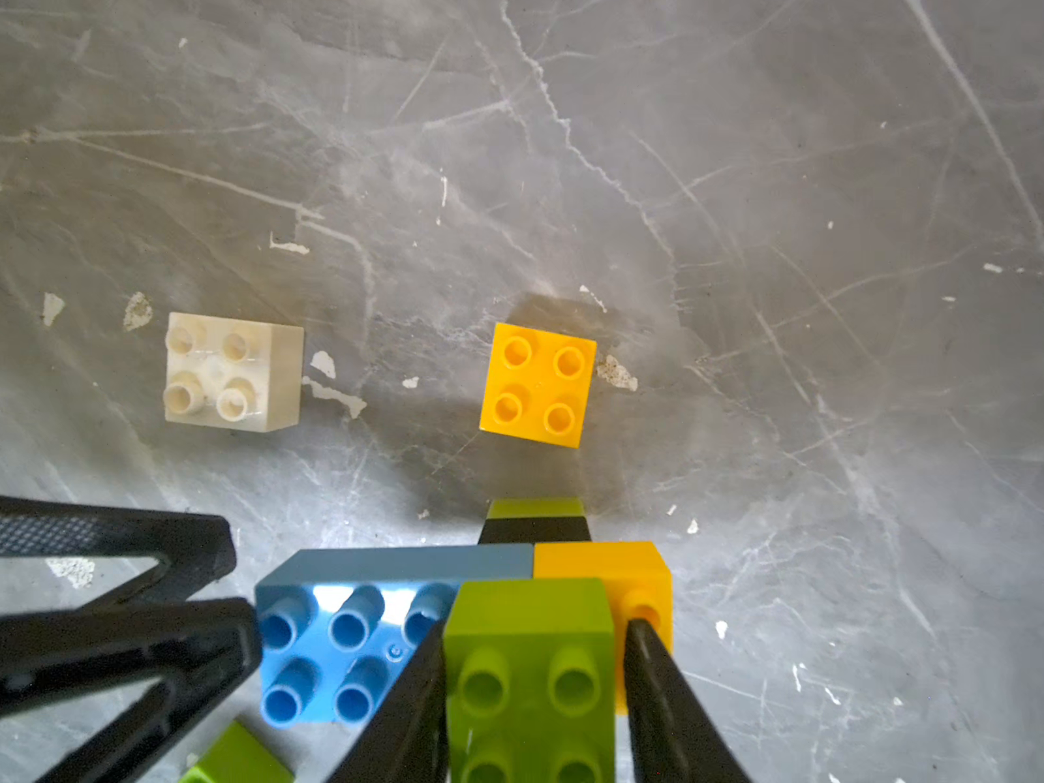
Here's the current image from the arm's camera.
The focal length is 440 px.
In this photo, the way the blue brick at pixel x=348, y=607 must go, left or right, to reach the lime green brick at pixel x=530, y=634 is right.
direction to move the yellow lego brick at pixel x=539, y=363 to reach the blue brick at pixel x=348, y=607, left or right: left
toward the lime green brick at pixel x=530, y=634, the camera-relative depth direction for the yellow lego brick at pixel x=539, y=363: closer
For the yellow lego brick at pixel x=539, y=363 versus the blue brick at pixel x=348, y=607 in the camera frame, the vertical direction is up.
The lime green brick at pixel x=530, y=634 is the target; the vertical direction the yellow lego brick at pixel x=539, y=363 needs to travel in the image is down.
